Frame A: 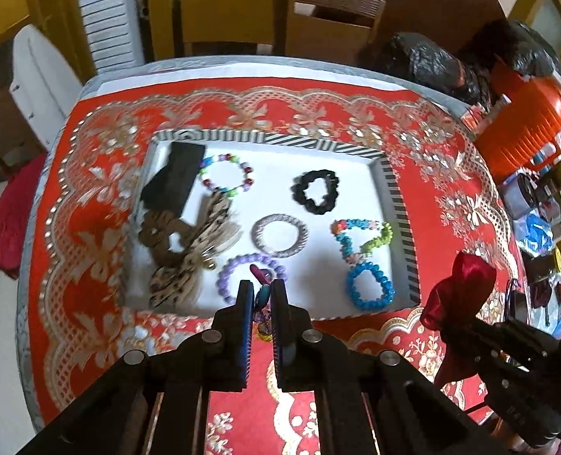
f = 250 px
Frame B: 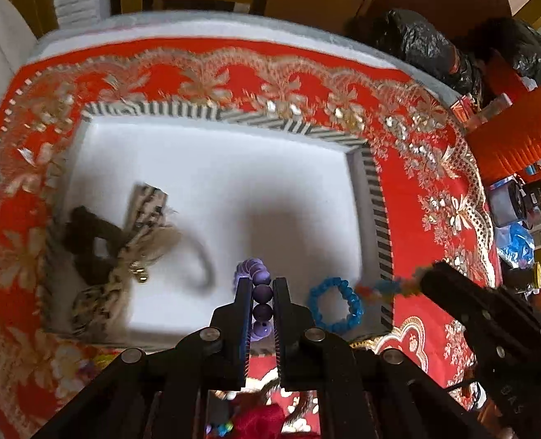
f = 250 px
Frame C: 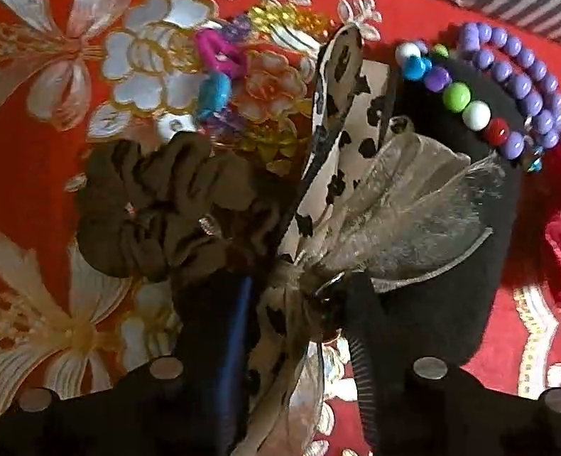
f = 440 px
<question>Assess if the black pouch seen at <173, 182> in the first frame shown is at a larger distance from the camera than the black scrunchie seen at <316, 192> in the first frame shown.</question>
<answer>No</answer>
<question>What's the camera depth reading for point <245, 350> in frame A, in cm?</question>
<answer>7.9</answer>
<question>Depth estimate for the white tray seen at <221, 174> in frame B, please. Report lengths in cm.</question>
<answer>25.4</answer>
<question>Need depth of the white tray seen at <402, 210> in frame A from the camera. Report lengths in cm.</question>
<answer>31.1</answer>
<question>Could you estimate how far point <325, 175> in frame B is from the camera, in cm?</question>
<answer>29.4</answer>
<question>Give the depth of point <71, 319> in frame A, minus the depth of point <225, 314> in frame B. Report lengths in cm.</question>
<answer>10.9</answer>
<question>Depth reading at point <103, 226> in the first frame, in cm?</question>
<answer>25.7</answer>
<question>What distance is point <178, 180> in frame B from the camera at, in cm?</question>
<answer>23.8</answer>
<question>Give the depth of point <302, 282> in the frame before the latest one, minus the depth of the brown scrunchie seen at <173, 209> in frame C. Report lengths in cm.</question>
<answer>11.9</answer>
